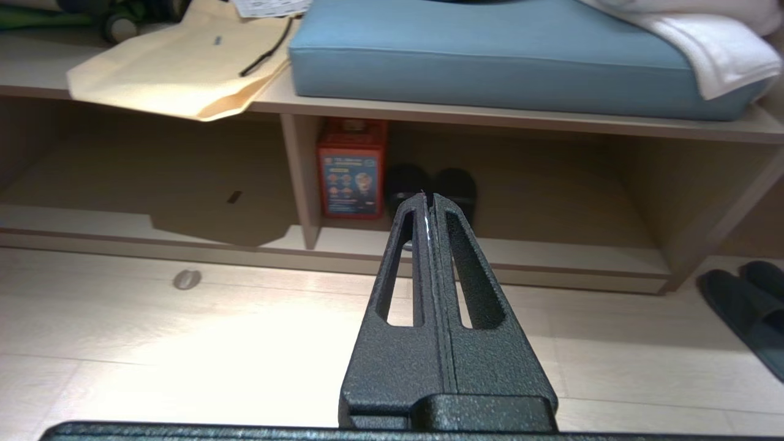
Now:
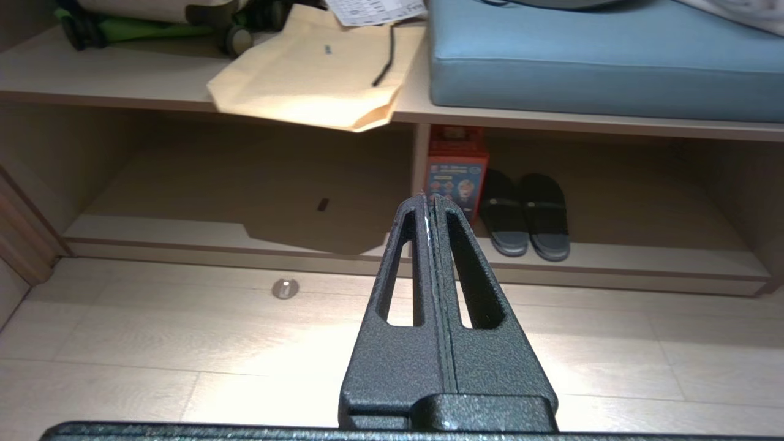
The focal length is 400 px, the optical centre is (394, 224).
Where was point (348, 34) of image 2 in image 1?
[245, 26]
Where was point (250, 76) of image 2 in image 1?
[119, 65]
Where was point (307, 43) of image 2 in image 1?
[199, 34]
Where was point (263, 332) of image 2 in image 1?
[155, 321]
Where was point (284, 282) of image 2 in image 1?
[187, 272]
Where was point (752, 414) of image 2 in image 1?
[630, 410]
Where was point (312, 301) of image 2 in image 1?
[211, 292]
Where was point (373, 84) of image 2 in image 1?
[241, 74]
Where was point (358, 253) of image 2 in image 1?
[258, 245]
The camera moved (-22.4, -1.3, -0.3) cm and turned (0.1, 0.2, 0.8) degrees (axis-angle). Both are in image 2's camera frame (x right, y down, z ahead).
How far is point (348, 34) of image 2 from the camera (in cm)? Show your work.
Match in image 1: (245, 26)
Lens distortion: small
Corrected for the turn = (245, 26) rotated by (-0.1, -0.2, -0.8) degrees = (241, 29)
Disparity in x = 241 − 348 = -107 px
Pixels from centre = 241 − 394 = -153 px
Depth = (focal length × move right − pixels from centre × move ahead) ÷ disparity = (400 × (-22.4) − (-153) × (-0.3)) ÷ (-107) = (-8960 − 45.9) ÷ (-107) = -9005.9 ÷ (-107) = 84.2 cm
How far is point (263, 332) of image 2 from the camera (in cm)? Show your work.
Match in image 1: (155, 321)
Lens distortion: small
Corrected for the turn = (155, 321) rotated by (-0.1, -0.2, -0.8) degrees = (154, 325)
Disparity in x = 154 − 263 = -109 px
Pixels from centre = 154 − 394 = -240 px
Depth = (focal length × move right − pixels from centre × move ahead) ÷ disparity = (400 × (-22.4) − (-240) × (-0.3)) ÷ (-109) = (-8960 − 72) ÷ (-109) = -9032 ÷ (-109) = 82.9 cm
